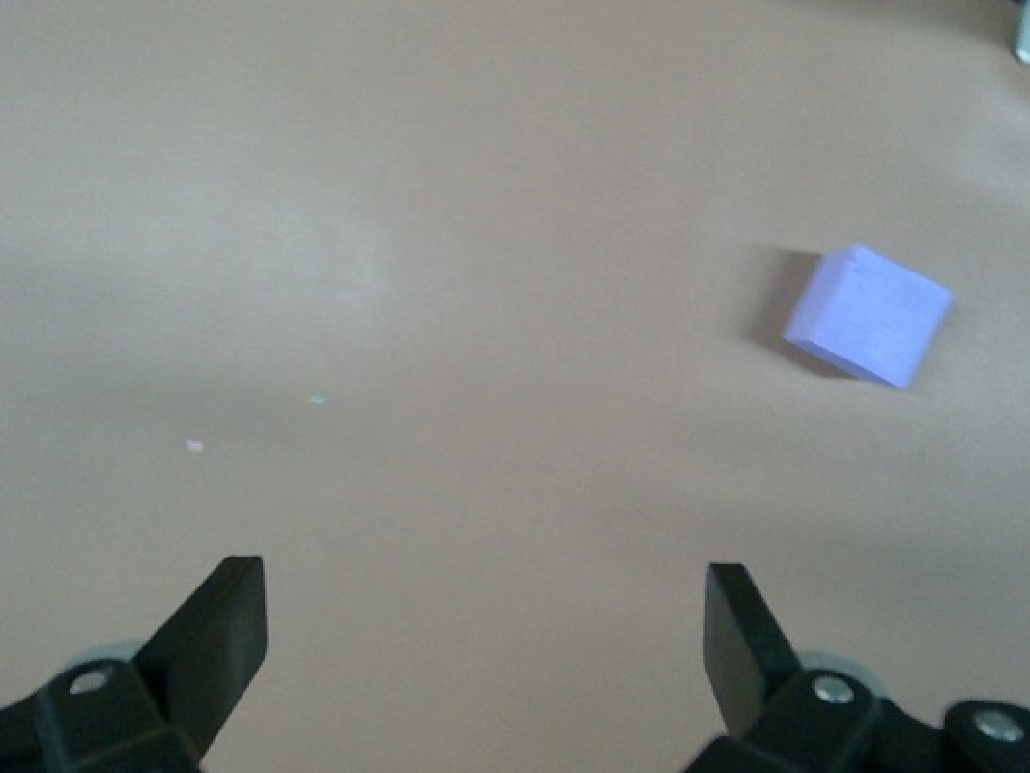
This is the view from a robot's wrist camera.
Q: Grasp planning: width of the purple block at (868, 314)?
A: approximately 3.1 inches
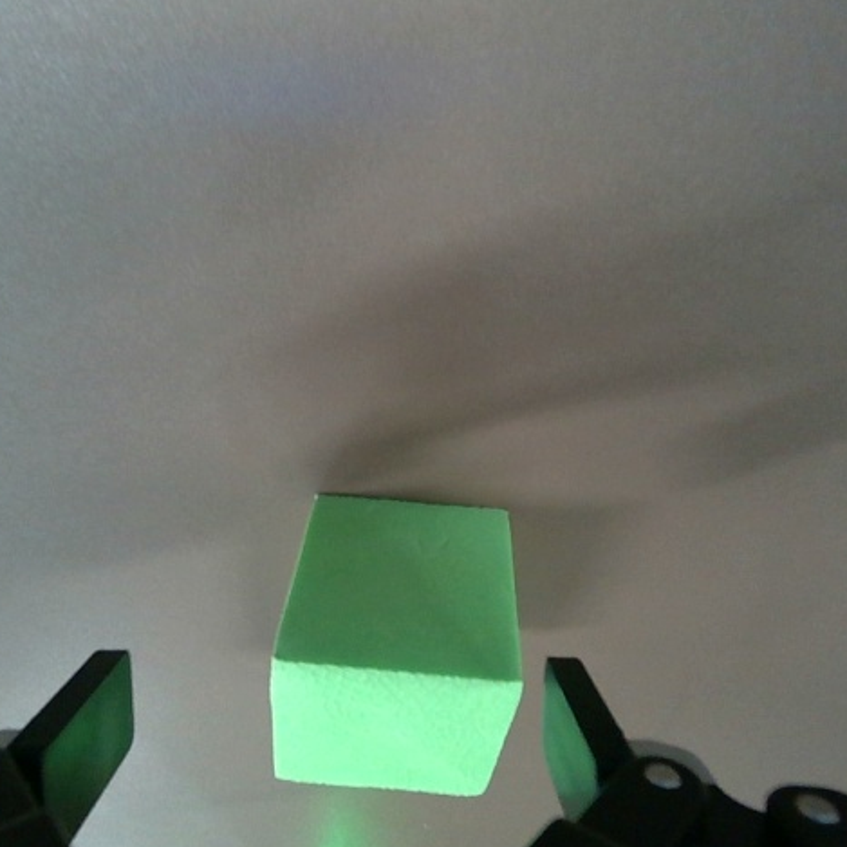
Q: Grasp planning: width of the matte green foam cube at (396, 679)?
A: approximately 2.3 inches
